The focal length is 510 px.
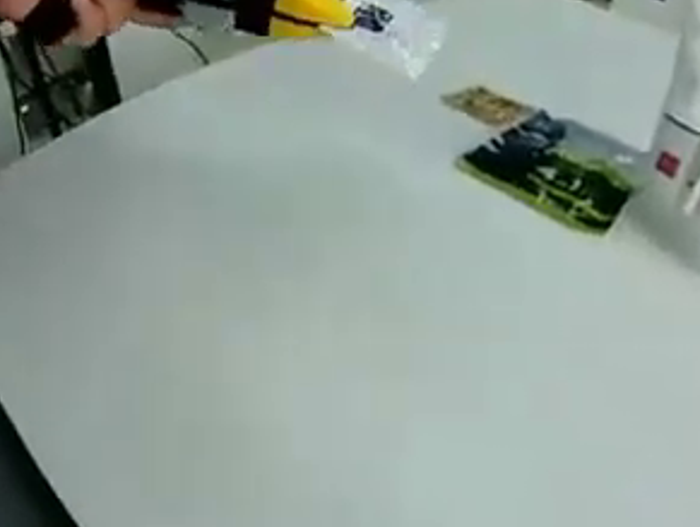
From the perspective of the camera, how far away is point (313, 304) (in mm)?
255

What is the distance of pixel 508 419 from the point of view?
0.205m

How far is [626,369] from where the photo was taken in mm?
224

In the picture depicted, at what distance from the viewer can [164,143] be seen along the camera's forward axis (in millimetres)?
385

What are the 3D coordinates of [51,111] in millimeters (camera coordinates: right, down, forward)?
(-983, -542, 1446)

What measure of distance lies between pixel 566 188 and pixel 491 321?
145 mm

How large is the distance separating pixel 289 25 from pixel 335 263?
0.142 m

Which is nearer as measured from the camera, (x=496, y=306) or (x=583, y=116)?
(x=496, y=306)

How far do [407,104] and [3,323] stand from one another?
1.158ft

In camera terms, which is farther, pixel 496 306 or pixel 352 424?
pixel 496 306

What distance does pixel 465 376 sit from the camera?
0.729 ft

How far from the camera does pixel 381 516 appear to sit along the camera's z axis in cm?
17.4

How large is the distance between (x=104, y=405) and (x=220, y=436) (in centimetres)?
6.0

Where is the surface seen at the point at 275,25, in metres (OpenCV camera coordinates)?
(-0.042, -0.141, 0.273)

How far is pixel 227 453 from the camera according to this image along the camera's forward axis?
0.633ft

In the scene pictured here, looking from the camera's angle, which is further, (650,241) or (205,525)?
(650,241)

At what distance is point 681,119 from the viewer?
263 mm

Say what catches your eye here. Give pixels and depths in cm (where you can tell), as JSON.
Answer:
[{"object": "smaller card", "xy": [487, 107], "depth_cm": 43.2}, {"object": "white worktop", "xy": [357, 369], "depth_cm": 22.5}, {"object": "clear wrapper", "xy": [393, 27]}]
